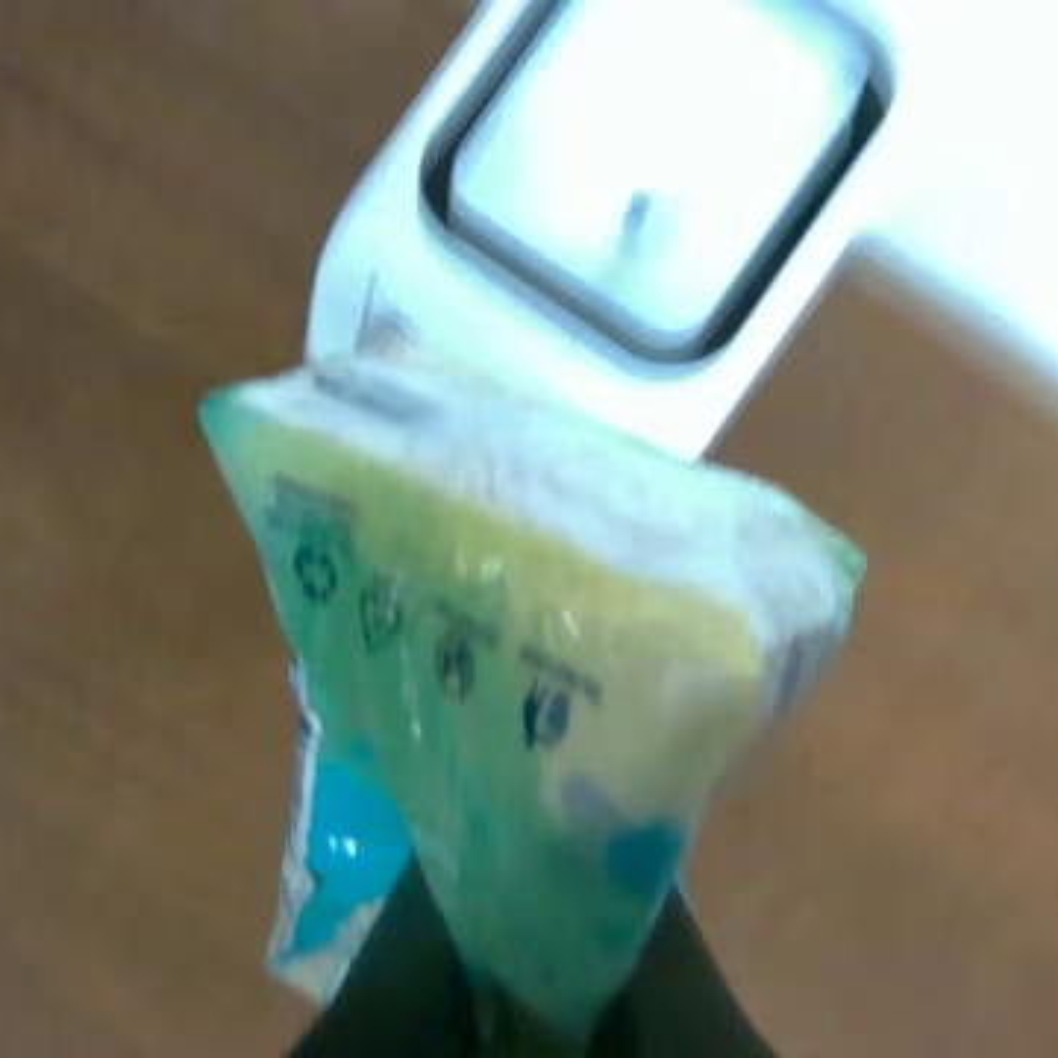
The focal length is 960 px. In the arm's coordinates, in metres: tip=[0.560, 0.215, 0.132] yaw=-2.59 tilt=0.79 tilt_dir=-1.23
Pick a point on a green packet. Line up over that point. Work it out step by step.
Green packet: pixel (559, 598)
Where the gripper would land: (527, 875)
Offset right in the image ≈ -0.005 m (measured in the arm's xy plane; from this camera angle, the point appears right of the landing spot)
Offset up in the image ≈ 0.019 m
Image right, in the arm's axes = (cos(yaw), sin(yaw)) = (cos(-2.59), sin(-2.59)) = (-0.852, -0.524)
Image up, in the arm's axes = (-sin(yaw), cos(yaw)) = (0.524, -0.852)
Move = offset right · image right + offset up · image up = -0.005 · (-0.852, -0.524) + 0.019 · (0.524, -0.852) = (0.014, -0.014) m
Goal = tip + move = (0.560, 0.215) + (0.014, -0.014) = (0.574, 0.201) m
Length of the move = √(0.014² + (-0.014)²) = 0.01980 m
Lined up before moving (within 0.02 m)? 0.01980 < 0.02, so yes
